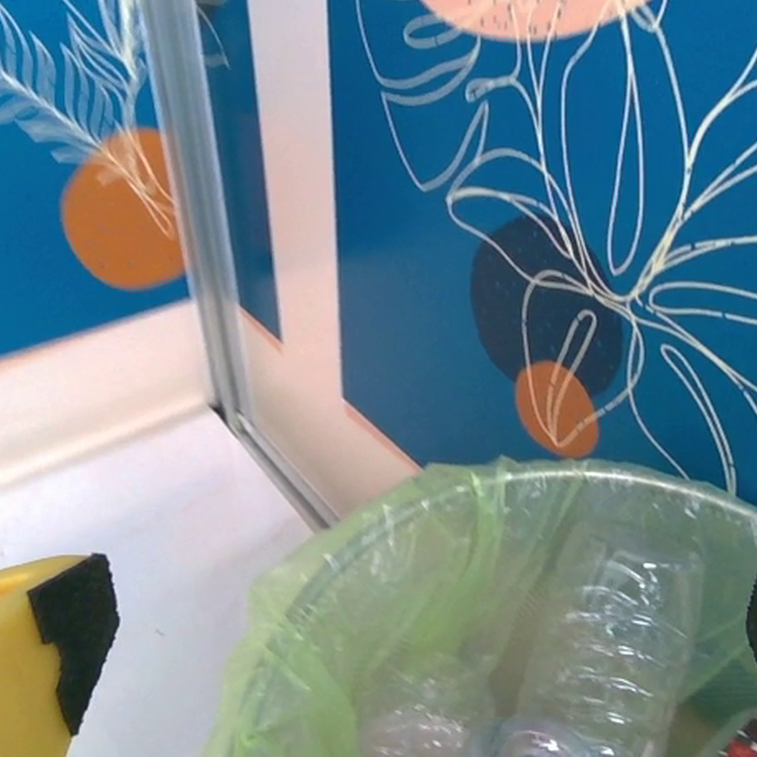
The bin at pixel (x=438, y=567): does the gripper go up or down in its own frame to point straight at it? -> Down.
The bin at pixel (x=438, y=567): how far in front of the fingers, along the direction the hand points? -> 14.7 cm.
